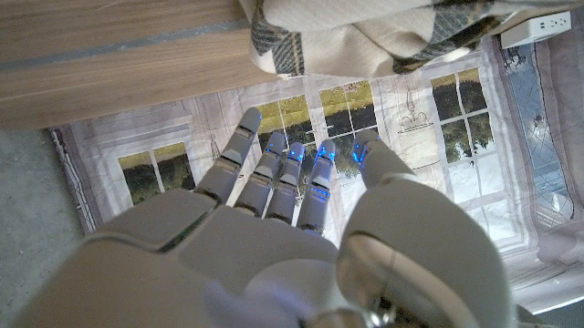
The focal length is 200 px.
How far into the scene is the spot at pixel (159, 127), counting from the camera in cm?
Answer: That's 52.6 cm.
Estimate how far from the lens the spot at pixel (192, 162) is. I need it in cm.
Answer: The camera is 54.5 cm from the spot at pixel (192, 162).
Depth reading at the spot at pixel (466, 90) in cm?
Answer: Roughly 62.2 cm.
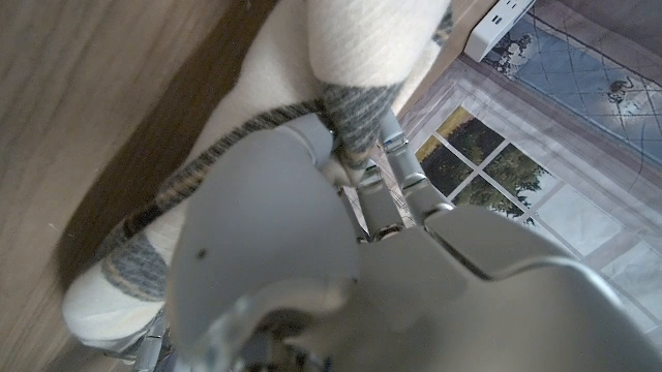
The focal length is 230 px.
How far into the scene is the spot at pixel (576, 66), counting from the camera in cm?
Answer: That's 47.3 cm.
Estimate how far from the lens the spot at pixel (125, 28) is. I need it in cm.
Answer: The camera is 10.9 cm from the spot at pixel (125, 28).
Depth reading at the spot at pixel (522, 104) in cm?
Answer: Roughly 49.7 cm.
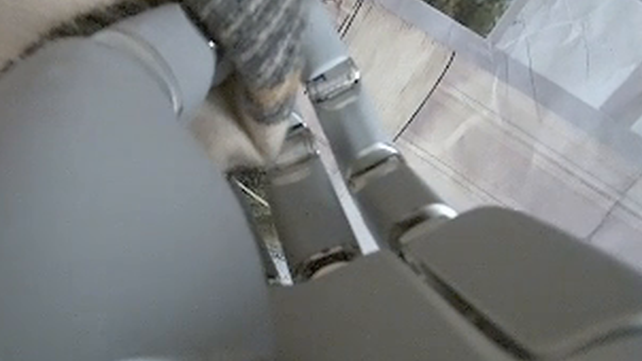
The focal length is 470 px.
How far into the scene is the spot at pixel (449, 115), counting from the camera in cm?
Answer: That's 54.5 cm.
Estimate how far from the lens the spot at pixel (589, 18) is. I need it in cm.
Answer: The camera is 51.1 cm from the spot at pixel (589, 18).
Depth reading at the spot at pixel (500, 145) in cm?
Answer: Roughly 54.6 cm.
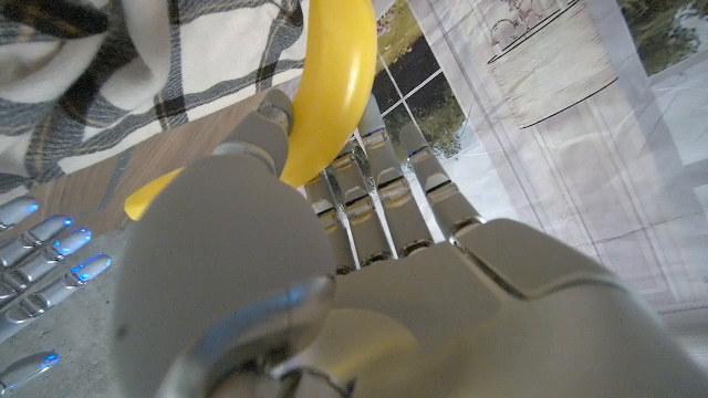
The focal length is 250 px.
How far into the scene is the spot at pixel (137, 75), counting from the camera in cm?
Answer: That's 19.7 cm.
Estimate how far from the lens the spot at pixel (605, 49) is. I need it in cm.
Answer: The camera is 31.4 cm from the spot at pixel (605, 49).
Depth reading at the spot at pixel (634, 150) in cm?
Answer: Roughly 33.4 cm.
